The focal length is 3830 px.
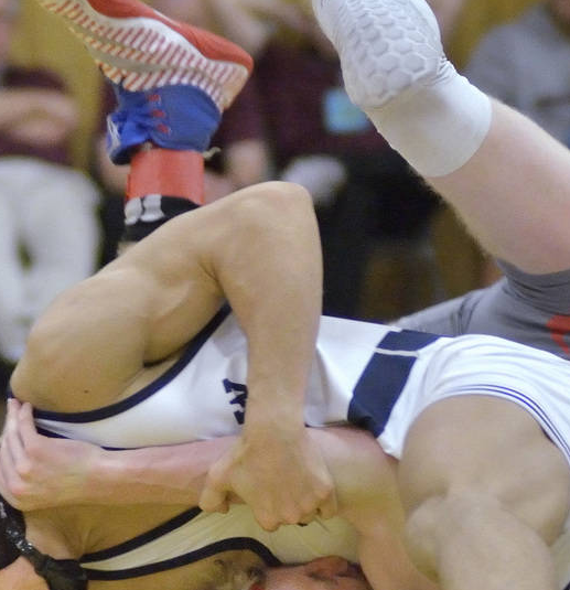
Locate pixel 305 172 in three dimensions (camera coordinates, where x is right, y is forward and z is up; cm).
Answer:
(7, 1354, 43)

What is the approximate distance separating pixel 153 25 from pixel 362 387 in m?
1.71

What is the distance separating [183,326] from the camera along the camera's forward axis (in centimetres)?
455

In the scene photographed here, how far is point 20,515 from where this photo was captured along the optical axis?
445 centimetres

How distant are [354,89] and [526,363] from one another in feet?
1.24

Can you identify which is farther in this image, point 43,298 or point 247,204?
point 43,298

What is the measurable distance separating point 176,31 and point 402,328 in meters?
1.16

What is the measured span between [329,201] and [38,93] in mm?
1202

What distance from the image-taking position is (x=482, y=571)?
12.3 ft

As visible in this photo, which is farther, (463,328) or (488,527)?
(463,328)

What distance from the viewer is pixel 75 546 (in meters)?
4.57

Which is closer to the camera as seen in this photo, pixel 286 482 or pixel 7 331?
pixel 286 482

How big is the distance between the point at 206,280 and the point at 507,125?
472 millimetres

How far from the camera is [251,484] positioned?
428cm

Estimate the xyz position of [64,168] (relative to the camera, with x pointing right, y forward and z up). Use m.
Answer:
(-0.80, 13.85, 0.46)

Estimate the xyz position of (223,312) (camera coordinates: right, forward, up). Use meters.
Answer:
(-0.08, 4.70, -0.02)

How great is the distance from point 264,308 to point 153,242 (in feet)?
0.77

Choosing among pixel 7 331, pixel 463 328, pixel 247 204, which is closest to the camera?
pixel 247 204

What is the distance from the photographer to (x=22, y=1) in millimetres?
14827

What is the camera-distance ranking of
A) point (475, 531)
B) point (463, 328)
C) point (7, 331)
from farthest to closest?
point (7, 331)
point (463, 328)
point (475, 531)

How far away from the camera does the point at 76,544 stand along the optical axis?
180 inches

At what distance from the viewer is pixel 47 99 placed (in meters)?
13.9

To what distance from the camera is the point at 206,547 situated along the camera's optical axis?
14.8 feet
